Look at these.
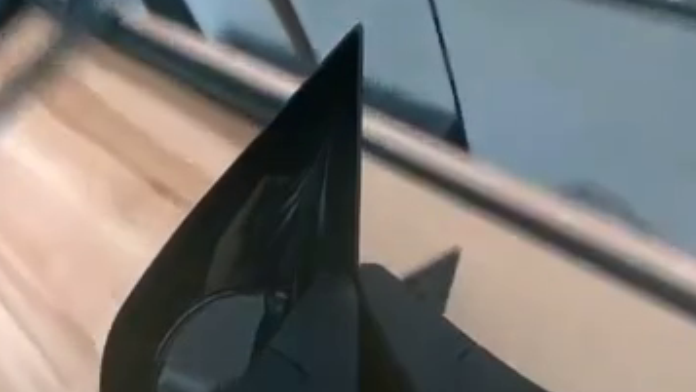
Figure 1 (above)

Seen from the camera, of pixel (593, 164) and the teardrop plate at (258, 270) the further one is pixel (593, 164).
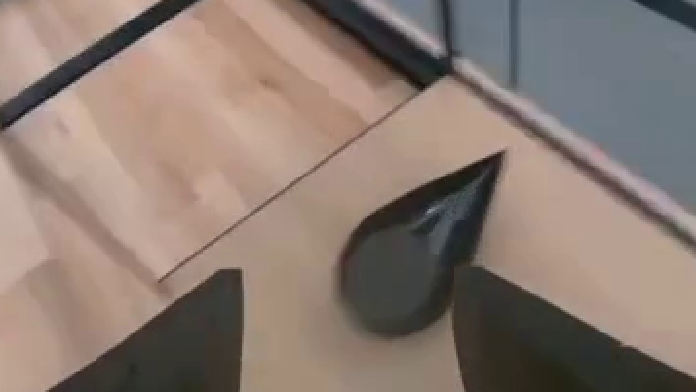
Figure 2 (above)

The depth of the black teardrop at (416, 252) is 28.5 centimetres.
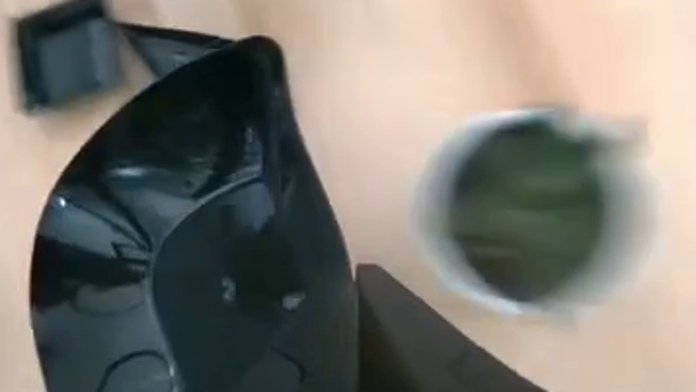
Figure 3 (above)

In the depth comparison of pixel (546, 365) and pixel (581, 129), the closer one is pixel (581, 129).
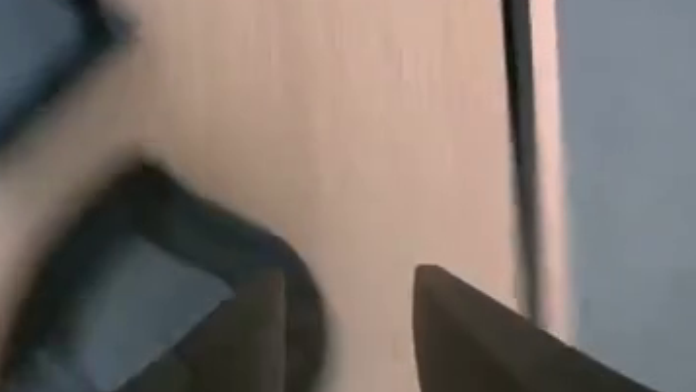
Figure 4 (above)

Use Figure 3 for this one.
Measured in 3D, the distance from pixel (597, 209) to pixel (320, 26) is 17.6 centimetres.
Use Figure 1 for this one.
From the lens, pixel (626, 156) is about 126.2 centimetres away.
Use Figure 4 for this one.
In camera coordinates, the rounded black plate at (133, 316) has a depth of 18.1 centimetres.
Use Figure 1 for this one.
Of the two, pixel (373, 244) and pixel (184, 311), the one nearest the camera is pixel (184, 311).
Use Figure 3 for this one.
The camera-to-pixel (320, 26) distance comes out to 33.2 centimetres.
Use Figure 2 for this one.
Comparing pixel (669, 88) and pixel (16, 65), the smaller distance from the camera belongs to pixel (16, 65).
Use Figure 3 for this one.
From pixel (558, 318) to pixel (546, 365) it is 2.1 centimetres.
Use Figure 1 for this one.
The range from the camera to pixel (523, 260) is 24.7 centimetres.
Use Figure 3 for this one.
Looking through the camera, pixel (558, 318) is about 28.8 centimetres away.
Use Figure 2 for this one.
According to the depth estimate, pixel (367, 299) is 27.9 centimetres from the camera.
